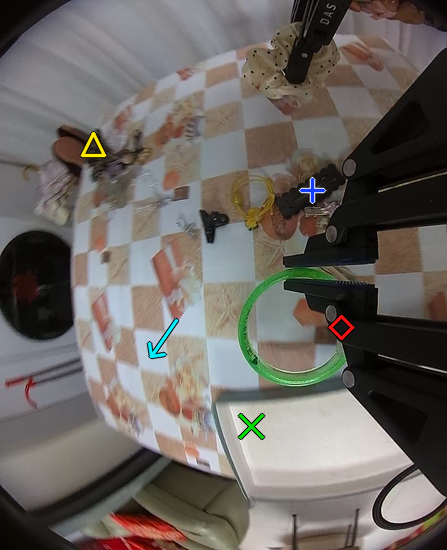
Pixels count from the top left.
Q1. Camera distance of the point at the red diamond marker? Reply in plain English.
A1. The point at the red diamond marker sits about 2.6 inches away.

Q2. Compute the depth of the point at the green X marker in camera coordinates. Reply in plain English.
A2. Looks like 8.6 inches.

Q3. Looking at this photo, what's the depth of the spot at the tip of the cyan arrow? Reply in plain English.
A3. Its depth is about 11.0 inches.

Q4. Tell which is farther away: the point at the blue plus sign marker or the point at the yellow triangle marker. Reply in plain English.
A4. That would be the point at the yellow triangle marker.

